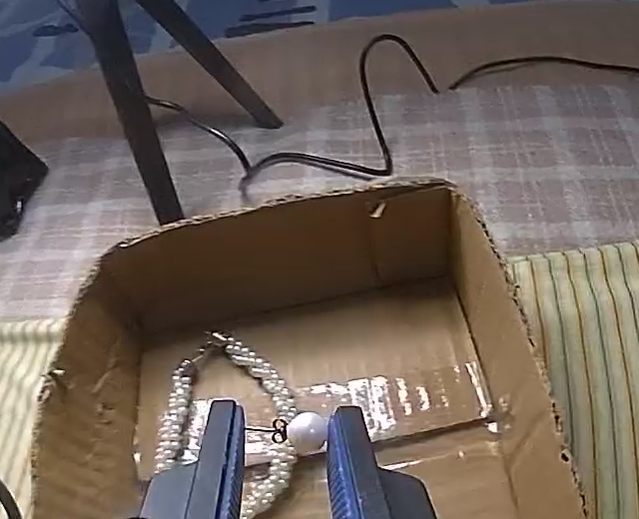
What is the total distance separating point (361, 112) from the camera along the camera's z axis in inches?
15.22

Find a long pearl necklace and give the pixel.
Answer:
[176, 413]

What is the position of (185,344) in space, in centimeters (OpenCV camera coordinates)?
(-6.4, 4.1, 28.6)

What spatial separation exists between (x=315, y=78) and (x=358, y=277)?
0.196m

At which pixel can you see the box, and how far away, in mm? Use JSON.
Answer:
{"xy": [490, 318], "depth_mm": 233}

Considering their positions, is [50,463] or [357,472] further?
[50,463]

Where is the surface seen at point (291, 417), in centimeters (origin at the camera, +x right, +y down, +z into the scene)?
(-1.1, 6.5, 24.5)

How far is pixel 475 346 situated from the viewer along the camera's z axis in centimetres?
25.8

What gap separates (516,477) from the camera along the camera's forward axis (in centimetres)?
21.5

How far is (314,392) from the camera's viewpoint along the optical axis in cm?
26.1

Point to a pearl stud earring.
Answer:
(309, 431)

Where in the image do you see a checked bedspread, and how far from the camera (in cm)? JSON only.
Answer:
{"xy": [571, 165], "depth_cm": 32.5}

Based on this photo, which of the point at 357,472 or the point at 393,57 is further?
the point at 393,57

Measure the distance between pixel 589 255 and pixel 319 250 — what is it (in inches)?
5.25

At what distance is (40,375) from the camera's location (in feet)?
0.976

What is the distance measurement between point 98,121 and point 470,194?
0.290 m

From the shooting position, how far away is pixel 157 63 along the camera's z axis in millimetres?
480

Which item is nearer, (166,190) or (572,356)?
(572,356)

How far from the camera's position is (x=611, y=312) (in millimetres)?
259

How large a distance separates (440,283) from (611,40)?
25.8 cm

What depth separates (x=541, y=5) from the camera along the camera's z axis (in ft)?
1.437

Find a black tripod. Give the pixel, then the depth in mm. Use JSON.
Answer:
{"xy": [132, 85], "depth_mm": 308}
